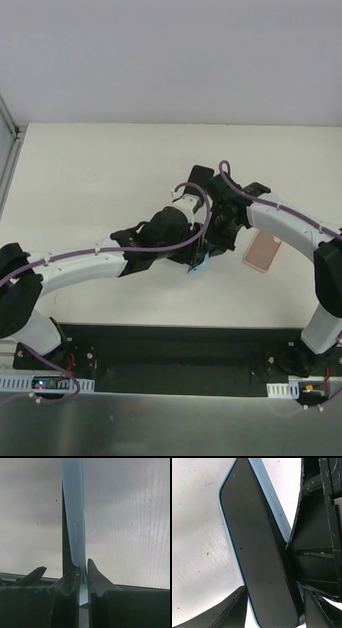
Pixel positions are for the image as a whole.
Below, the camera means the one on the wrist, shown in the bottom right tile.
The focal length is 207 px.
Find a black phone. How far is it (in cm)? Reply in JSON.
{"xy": [260, 558], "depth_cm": 17.1}
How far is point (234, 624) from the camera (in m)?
0.105
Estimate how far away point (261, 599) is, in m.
0.184
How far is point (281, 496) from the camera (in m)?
0.239
